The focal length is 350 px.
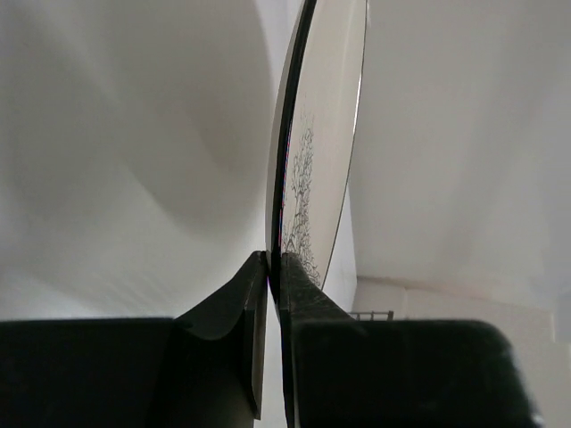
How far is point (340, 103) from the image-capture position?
8.00 inches

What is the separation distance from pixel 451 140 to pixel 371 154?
13.8 cm

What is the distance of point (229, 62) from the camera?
0.712ft

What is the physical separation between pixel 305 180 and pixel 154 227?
0.260 ft

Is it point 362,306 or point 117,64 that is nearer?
point 117,64

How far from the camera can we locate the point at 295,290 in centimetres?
9.7

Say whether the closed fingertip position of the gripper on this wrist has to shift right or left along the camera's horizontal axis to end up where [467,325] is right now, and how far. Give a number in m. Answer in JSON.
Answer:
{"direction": "right", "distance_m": 0.023}

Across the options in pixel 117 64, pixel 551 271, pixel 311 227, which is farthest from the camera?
pixel 551 271

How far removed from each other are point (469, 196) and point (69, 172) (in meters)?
0.696

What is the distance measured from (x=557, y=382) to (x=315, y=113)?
998mm

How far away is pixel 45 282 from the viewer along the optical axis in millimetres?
124

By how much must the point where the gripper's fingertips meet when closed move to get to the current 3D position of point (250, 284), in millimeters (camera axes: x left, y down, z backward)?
(5, 3, 48)

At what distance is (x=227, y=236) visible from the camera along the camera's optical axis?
9.84 inches

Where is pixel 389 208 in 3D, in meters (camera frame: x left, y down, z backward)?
(-0.223, -0.024, -0.768)

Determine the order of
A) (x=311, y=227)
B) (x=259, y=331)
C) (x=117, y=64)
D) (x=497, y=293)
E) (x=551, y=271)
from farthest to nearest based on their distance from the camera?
(x=497, y=293) > (x=551, y=271) > (x=311, y=227) > (x=117, y=64) > (x=259, y=331)

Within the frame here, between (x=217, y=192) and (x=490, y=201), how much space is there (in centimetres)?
61.8

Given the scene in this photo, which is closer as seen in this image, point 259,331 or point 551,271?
point 259,331

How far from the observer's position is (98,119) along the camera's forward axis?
135 millimetres

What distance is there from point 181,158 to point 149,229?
43 mm

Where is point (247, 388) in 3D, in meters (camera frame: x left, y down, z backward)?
(0.008, 0.035, -0.072)

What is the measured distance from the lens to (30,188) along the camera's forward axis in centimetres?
11.5

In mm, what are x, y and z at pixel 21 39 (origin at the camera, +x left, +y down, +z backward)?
(82, -55, -106)

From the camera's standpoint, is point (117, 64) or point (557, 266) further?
point (557, 266)

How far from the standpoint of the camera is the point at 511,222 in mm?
699

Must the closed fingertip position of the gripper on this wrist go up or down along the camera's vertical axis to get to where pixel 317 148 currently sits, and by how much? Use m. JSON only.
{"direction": "up", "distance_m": 0.053}

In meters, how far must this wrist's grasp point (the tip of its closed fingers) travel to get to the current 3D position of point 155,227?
0.067

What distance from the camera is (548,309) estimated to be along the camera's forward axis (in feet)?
2.970
